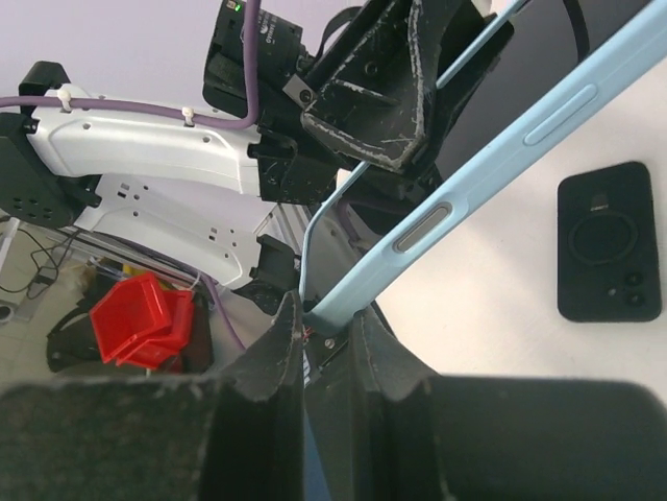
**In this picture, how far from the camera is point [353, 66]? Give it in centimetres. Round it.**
Approximately 18 centimetres.

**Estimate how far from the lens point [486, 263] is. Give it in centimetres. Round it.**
It's about 45 centimetres away.

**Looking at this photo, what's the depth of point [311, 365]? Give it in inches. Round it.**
Estimated at 22 inches.

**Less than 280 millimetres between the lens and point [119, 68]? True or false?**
False

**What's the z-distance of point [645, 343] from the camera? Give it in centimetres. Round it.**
31 centimetres.

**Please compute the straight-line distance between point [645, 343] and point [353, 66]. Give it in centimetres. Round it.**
Close to 31 centimetres.

